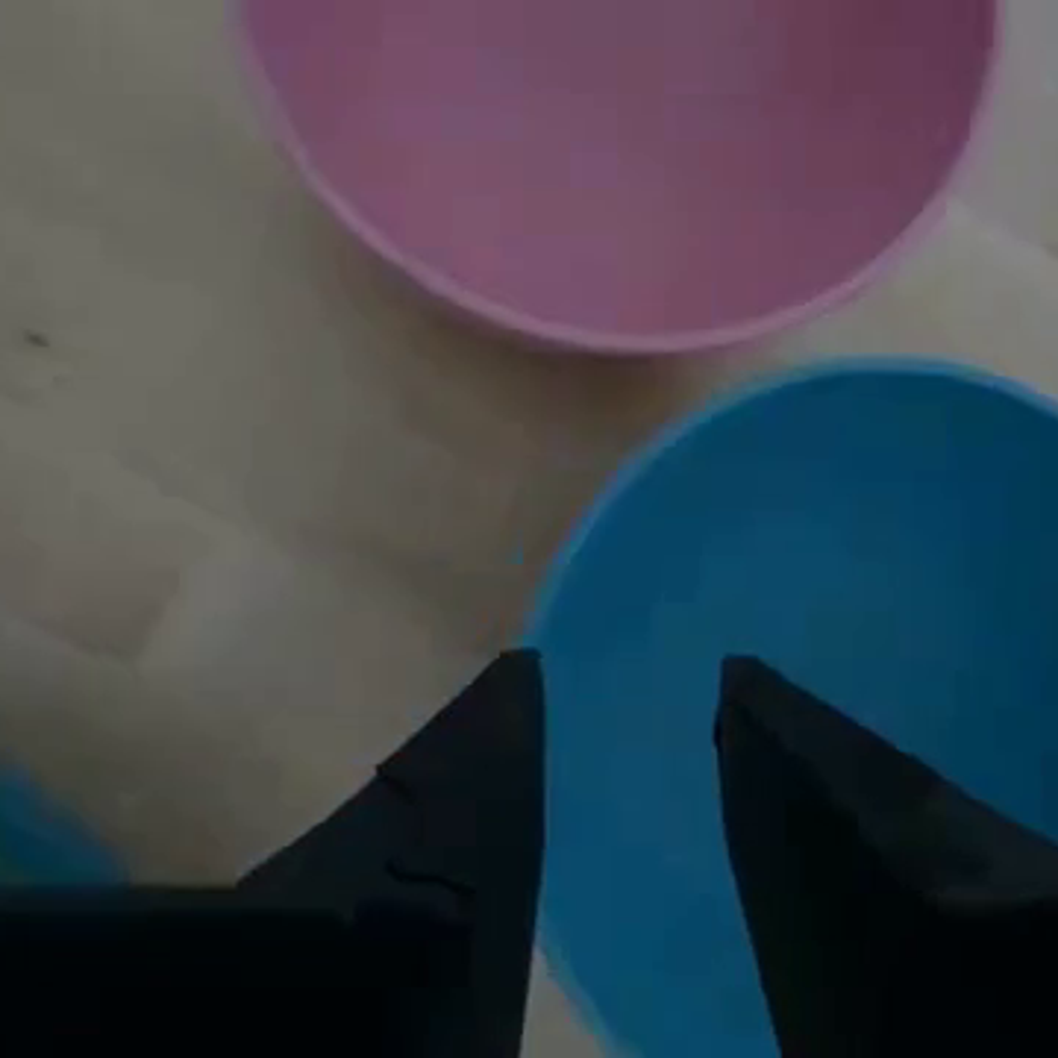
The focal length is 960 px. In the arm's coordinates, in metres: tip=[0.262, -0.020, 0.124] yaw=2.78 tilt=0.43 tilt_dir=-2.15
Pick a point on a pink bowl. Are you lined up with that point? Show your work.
Pink bowl: at (645, 171)
Where the gripper would land: (520, 638)
Gap right in the picture ≈ 0.026 m
Gap up in the picture ≈ 0.111 m
Picture right, in the arm's axes = (cos(yaw), sin(yaw)) = (cos(2.78), sin(2.78)) = (-0.935, 0.354)
Picture up, in the arm's axes = (-sin(yaw), cos(yaw)) = (-0.354, -0.935)
Move = gap right × picture right + gap up × picture up = 0.026 × (-0.935, 0.354) + 0.111 × (-0.354, -0.935) = (-0.064, -0.095) m
New position = tip + move = (0.262, -0.020) + (-0.064, -0.095) = (0.198, -0.115) m
Length of the move = √((-0.064)² + (-0.095)²) = 0.115 m
Lined up (within 0.02 m)? 0.115 ≥ 0.02, so no
